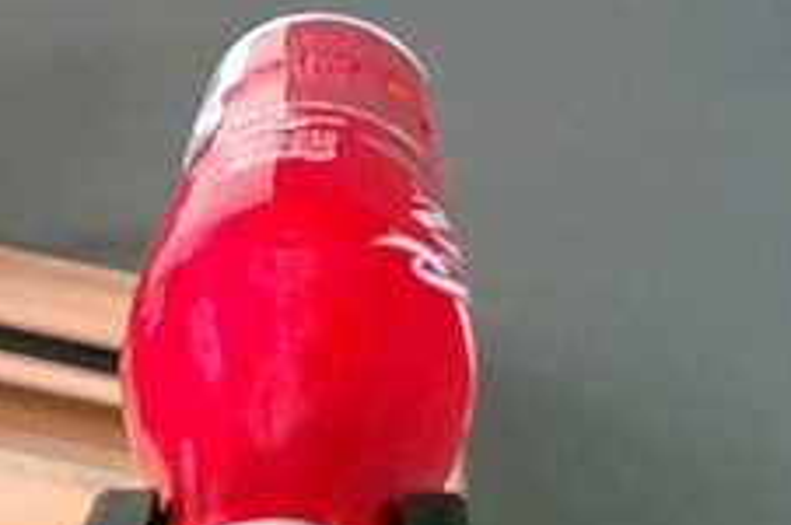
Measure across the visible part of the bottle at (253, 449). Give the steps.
Physical size ≈ 3.9 cm
Edge pixels: (134, 449), (460, 449)
Apparent size = 460 − 134 = 326 px
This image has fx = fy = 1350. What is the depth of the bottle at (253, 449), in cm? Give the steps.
Distance from the camera = focal length × physical size / apparent size = 1350 × 3.9 / 326 = 16.2 cm
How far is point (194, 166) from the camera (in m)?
0.21
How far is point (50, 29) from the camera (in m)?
0.60
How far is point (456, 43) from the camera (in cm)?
59.4
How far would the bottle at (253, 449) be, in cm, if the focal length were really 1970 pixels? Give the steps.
Distance from the camera = focal length × physical size / apparent size = 1970 × 3.9 / 326 = 23.6 cm
